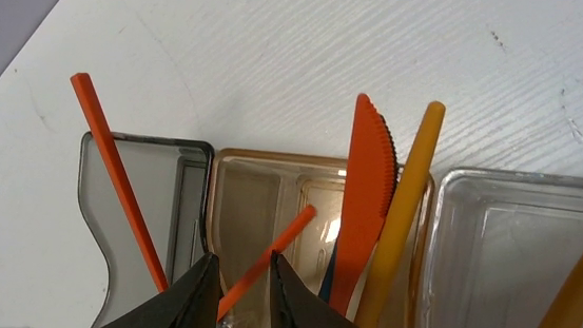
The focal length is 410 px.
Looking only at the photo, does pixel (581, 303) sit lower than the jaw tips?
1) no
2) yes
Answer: 2
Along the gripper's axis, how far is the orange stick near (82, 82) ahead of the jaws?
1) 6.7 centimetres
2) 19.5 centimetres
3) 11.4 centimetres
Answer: 1
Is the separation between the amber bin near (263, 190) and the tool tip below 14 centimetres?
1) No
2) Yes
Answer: 2
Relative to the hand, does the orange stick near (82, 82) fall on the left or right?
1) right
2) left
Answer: 2
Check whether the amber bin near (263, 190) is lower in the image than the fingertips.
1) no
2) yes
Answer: 1
